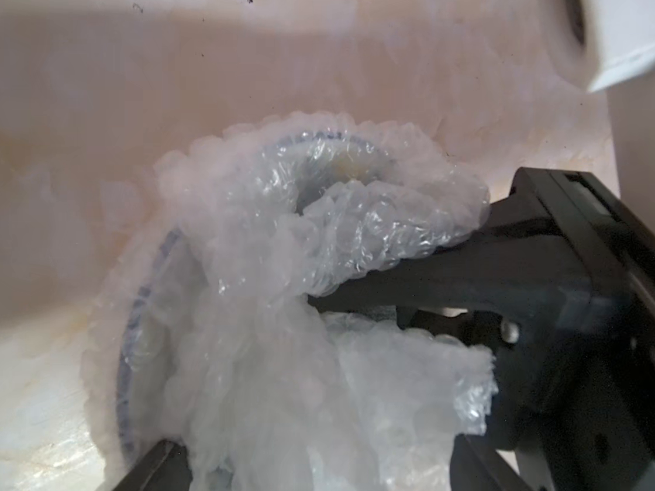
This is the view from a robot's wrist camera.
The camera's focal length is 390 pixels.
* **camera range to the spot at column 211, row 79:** 0.146 m
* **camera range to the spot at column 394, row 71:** 0.195 m
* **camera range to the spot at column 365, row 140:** 0.114 m
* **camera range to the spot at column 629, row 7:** 0.073 m
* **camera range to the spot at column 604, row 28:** 0.074 m
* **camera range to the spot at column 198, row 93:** 0.144 m
